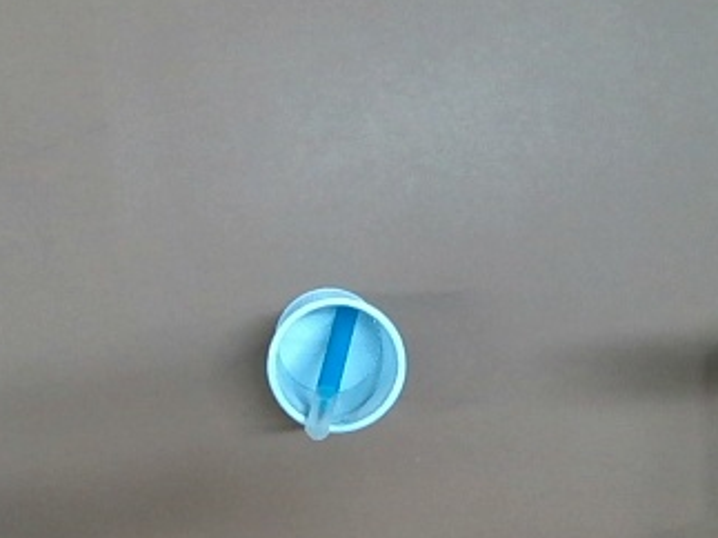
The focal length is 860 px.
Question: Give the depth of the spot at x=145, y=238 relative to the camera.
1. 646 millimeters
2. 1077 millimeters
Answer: 1

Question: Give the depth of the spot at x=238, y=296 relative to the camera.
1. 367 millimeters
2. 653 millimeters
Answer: 2

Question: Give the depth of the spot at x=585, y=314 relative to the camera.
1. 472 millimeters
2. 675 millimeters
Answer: 2

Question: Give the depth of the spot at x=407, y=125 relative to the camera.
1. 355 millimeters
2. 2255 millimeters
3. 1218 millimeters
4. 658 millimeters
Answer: 4

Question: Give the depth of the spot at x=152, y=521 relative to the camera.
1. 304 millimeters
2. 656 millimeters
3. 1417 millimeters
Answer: 2

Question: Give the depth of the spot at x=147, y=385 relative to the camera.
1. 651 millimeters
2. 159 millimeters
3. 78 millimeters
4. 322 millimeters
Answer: 1

